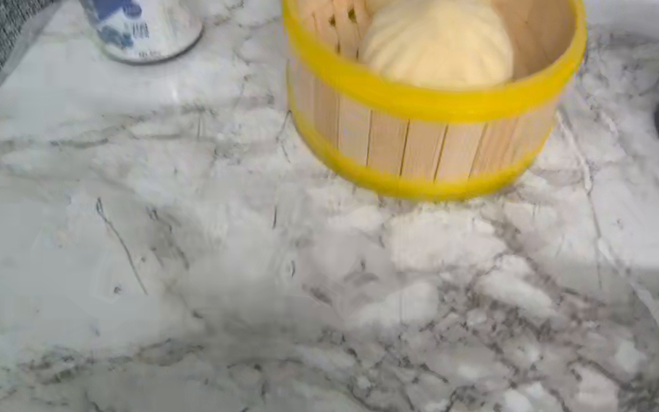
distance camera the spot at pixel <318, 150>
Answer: Approximately 10.4 in.
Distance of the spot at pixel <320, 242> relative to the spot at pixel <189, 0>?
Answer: Approximately 6.7 in.
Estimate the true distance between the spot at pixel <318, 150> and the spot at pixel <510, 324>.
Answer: Approximately 5.0 in.
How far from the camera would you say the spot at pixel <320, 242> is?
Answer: Approximately 9.4 in.
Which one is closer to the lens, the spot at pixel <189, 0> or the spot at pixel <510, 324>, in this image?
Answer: The spot at pixel <510, 324>.
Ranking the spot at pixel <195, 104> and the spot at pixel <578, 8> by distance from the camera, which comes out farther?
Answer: The spot at pixel <195, 104>.
